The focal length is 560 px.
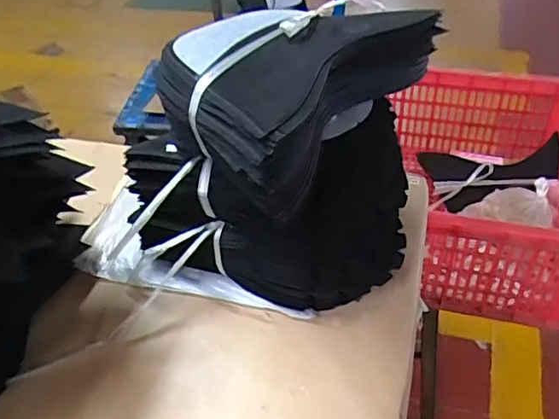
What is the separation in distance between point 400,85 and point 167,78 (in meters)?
0.217

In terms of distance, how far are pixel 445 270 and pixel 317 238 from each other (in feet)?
1.258

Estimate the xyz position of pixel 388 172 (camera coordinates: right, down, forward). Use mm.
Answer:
(97, -33, 505)

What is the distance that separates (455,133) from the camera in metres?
1.140

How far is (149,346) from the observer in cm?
54.0

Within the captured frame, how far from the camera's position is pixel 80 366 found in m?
0.522

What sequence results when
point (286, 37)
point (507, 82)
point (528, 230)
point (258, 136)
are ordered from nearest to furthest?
point (258, 136)
point (286, 37)
point (528, 230)
point (507, 82)

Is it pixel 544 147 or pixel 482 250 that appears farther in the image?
pixel 544 147

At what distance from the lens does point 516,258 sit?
0.791 metres

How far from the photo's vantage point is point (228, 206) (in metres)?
0.510

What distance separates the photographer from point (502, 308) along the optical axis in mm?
829

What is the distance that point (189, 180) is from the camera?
52.9 centimetres

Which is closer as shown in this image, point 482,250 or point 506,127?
point 482,250

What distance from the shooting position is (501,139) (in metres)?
1.096

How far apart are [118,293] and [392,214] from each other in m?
0.295

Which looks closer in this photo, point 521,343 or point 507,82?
point 507,82

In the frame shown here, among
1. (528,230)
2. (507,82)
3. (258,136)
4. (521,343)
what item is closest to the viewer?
(258,136)

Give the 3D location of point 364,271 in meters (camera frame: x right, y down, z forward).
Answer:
(0.081, 0.059, 0.536)

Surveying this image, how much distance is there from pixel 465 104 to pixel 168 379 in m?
0.833

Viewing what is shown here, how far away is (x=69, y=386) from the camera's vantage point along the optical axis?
508 mm

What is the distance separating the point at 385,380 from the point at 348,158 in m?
0.201

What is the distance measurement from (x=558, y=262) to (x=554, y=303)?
0.188 ft

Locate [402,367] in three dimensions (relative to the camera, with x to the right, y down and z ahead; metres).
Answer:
(0.112, 0.143, 0.511)
